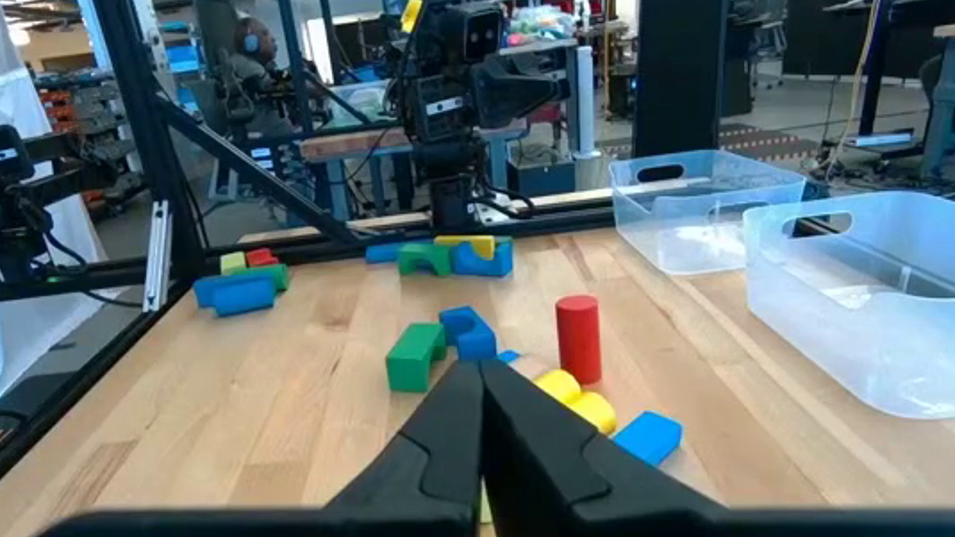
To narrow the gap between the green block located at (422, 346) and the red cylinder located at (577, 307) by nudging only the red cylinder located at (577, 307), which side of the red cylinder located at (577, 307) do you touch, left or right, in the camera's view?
right
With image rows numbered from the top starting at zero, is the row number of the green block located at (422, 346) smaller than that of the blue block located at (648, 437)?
yes
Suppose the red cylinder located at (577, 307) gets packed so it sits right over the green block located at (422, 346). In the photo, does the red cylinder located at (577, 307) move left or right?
left
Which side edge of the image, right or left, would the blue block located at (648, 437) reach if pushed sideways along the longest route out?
left
